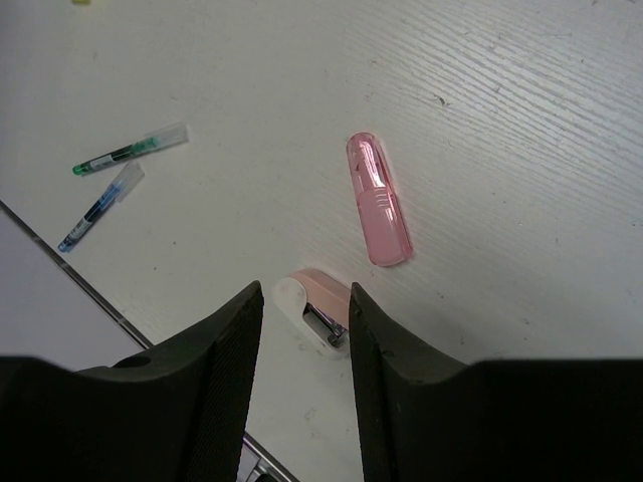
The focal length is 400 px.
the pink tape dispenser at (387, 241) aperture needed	24mm
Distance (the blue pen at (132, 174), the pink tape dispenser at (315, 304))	213mm
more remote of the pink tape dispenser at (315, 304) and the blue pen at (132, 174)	the blue pen
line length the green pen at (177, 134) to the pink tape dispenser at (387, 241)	198mm
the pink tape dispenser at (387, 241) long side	84mm
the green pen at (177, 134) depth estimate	321mm
